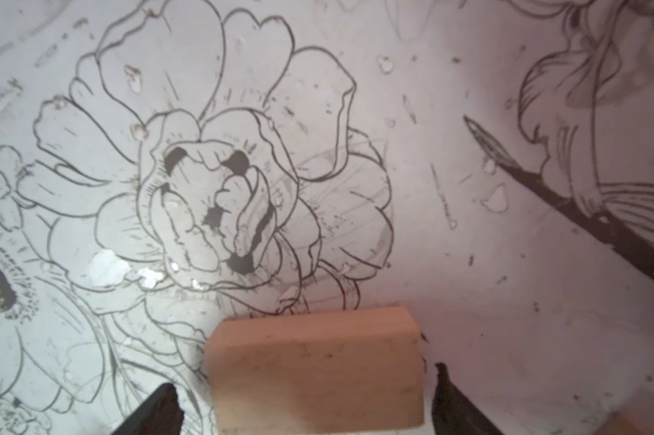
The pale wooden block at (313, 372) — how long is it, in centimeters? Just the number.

5.9

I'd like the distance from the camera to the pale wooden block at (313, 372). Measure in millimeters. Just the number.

88

